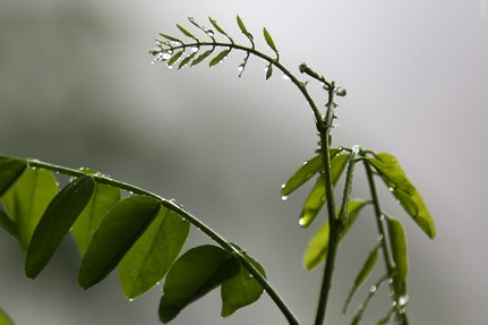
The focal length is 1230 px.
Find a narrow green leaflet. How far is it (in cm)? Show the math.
Location: (57, 223)
Endpoints: (26, 275), (87, 176)
Size in pixels = √((87 - 26)² + (275 - 176)²) = 116 px
Actual size ≈ 3.3 cm
Distance from the camera = focal length × actual size / size in pixels = 1230 × 3.3 / 116 = 35.0 cm
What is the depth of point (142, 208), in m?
0.349
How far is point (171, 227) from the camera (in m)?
0.367
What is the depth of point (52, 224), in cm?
34.6
